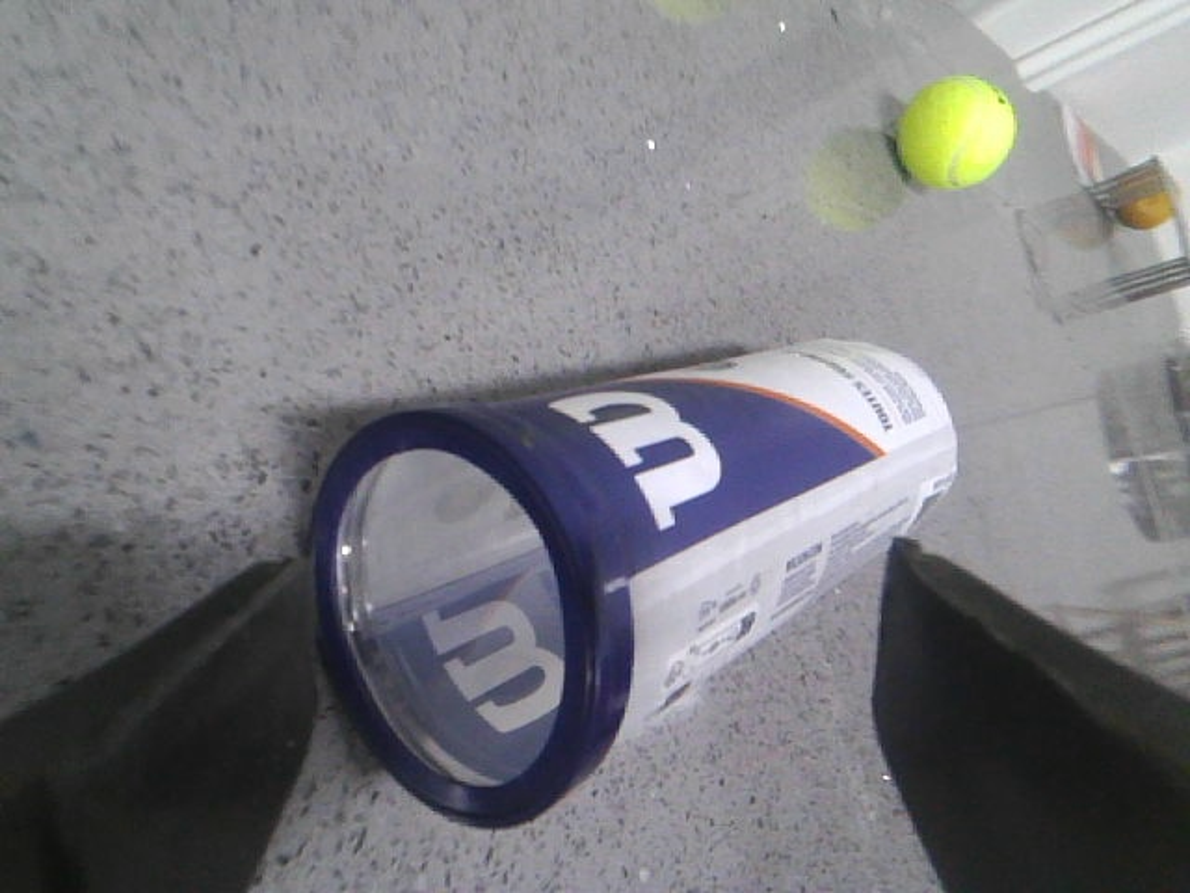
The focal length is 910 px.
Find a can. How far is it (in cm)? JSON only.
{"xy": [530, 568], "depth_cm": 21.7}
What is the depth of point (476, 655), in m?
0.194
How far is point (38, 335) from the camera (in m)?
0.169
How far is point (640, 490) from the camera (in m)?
0.168
